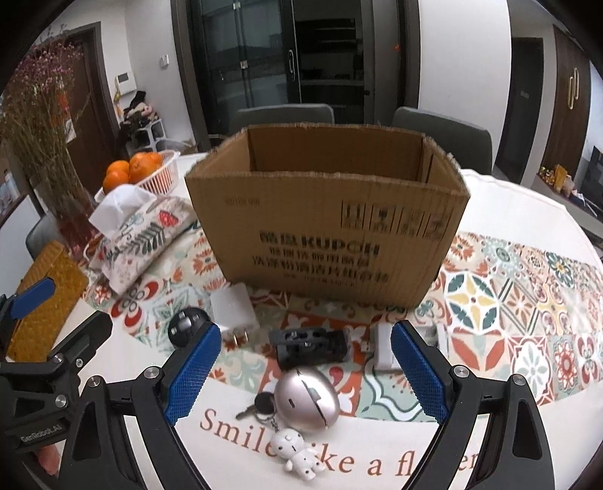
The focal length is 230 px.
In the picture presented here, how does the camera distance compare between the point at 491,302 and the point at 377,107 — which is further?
the point at 377,107

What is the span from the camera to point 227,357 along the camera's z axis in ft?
0.716

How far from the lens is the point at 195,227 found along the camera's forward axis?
1.239 ft

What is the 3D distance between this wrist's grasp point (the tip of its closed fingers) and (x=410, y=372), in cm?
6.4

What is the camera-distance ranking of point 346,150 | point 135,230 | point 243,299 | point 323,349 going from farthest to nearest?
point 135,230 > point 346,150 > point 243,299 > point 323,349

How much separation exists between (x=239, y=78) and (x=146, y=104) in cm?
88.2

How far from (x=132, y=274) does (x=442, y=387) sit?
1.209 feet

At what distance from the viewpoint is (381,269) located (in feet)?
0.659

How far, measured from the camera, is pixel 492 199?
1.291 ft

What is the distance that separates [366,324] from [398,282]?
0.059m

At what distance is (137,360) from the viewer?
0.210 meters

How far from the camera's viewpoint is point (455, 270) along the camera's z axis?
27.0cm

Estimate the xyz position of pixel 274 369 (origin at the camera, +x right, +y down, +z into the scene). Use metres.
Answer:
(-0.030, 0.107, 0.208)

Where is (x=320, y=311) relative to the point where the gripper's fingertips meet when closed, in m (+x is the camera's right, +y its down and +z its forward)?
(0.015, 0.020, 0.123)

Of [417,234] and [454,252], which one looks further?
[454,252]

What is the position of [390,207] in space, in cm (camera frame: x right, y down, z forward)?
(6.0, -3.7, 15.3)

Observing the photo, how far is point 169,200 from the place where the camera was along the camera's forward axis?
34.0cm

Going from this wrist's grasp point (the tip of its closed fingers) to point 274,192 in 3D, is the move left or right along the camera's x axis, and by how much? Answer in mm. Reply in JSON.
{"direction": "left", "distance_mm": 24}

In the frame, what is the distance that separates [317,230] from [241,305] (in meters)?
0.117

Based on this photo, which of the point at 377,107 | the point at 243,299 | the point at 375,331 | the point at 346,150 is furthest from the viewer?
the point at 377,107

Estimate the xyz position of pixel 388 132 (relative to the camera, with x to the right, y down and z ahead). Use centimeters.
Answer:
(9.9, -15.2, 23.5)

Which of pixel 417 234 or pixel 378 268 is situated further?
pixel 378 268

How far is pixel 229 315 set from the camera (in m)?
0.229

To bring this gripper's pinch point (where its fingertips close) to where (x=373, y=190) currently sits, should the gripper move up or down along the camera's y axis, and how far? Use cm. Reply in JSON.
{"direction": "up", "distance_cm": 8.3}

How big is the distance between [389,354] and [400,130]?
0.814ft

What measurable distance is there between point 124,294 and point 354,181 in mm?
361

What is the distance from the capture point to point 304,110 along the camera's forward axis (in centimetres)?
59.4
